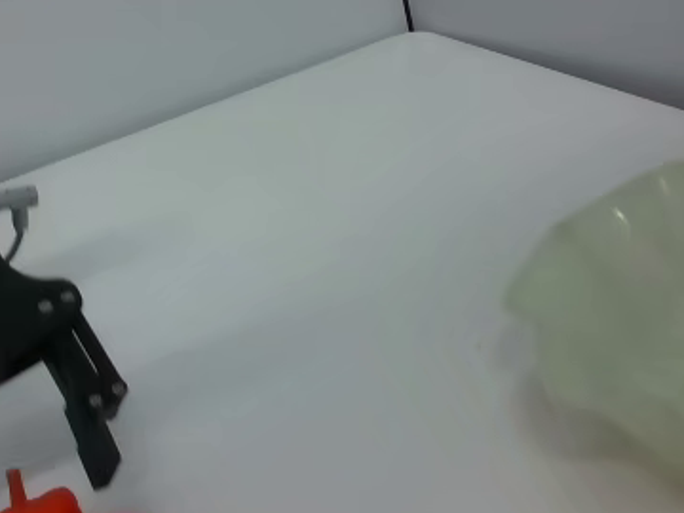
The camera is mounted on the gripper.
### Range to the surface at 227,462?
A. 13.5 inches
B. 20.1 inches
B

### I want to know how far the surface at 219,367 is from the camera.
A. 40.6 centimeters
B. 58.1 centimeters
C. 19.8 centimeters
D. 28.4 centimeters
B

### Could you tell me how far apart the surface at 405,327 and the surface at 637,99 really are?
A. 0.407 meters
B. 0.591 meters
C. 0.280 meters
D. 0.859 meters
C

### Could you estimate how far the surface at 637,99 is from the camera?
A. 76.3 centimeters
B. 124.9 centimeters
A

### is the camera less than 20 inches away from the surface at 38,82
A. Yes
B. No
B

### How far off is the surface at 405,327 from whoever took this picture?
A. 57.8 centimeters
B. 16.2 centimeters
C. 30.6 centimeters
A

